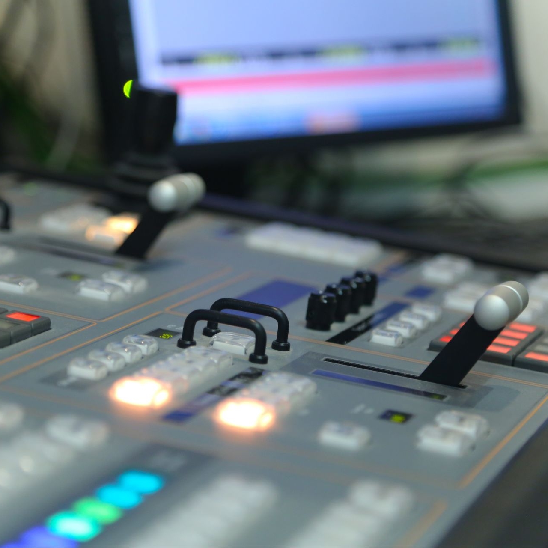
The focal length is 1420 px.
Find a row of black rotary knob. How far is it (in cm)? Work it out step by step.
Position in the image: (341, 300)
Endpoints: (307, 321), (377, 277)
Span in pixels = √((377 - 307)² + (321 - 277)²) = 83 px
Actual span ≈ 5.8 cm
Depth = focal length · actual span / span in pixels = 1420 · 5.8 / 83 = 99.2 cm
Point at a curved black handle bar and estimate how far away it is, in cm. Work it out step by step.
Position in the image: (226, 321)
Endpoints: (184, 320), (266, 339)
Span in pixels = √((266 - 184)² + (339 - 320)²) = 84 px
Actual span ≈ 5.3 cm
Depth = focal length · actual span / span in pixels = 1420 · 5.3 / 84 = 89.6 cm
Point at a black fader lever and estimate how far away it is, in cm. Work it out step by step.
Position in the image: (477, 334)
Endpoints: (433, 382), (521, 284)
Span in pixels = √((521 - 433)² + (382 - 284)²) = 132 px
Actual span ≈ 8.2 cm
Depth = focal length · actual span / span in pixels = 1420 · 8.2 / 132 = 88.2 cm
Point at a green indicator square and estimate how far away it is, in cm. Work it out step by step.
Position in the image: (98, 510)
Endpoints: (73, 504), (122, 515)
Span in pixels = √((122 - 73)² + (515 - 504)²) = 50 px
Actual span ≈ 2.5 cm
Depth = focal length · actual span / span in pixels = 1420 · 2.5 / 50 = 71.0 cm
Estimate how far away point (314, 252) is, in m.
1.187
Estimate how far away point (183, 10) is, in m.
1.401
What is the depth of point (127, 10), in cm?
136.0
